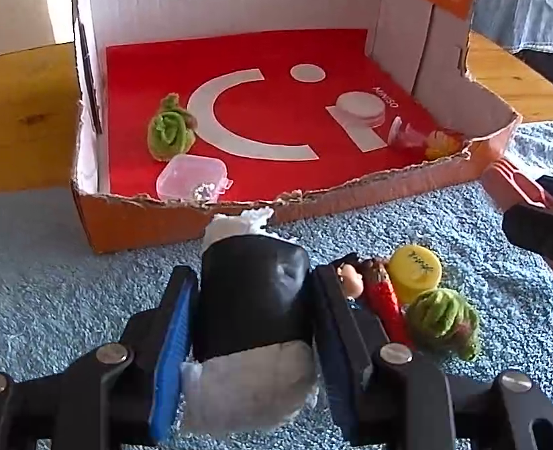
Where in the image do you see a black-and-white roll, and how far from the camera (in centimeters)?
[252, 311], 10.3 centimeters

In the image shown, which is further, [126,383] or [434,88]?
[434,88]

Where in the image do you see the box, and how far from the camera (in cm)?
(145, 228), 19.3 cm

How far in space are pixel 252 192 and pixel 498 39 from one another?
0.997 m

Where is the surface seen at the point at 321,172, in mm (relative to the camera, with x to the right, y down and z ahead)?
(29, -33, 261)

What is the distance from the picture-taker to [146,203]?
0.575 feet

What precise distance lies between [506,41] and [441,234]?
98.0cm

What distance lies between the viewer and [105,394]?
0.068 metres

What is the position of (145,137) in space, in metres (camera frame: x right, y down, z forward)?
(-0.090, -0.060, 0.271)

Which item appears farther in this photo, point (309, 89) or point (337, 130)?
point (309, 89)

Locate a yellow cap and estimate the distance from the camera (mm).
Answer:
[417, 268], 206 mm

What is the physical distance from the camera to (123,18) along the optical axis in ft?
0.970

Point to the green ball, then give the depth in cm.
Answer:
(172,130), 23.7 cm

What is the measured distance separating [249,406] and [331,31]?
1.199 ft

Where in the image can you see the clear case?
(192, 177)

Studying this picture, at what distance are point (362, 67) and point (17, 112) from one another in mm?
325

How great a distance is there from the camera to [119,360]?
7.7cm

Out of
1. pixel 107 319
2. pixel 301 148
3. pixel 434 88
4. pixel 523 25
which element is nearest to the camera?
pixel 107 319

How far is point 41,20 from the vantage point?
1.153m

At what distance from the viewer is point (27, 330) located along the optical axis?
0.169 m

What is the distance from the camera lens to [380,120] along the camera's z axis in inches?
11.99

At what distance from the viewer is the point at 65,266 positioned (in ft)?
0.649
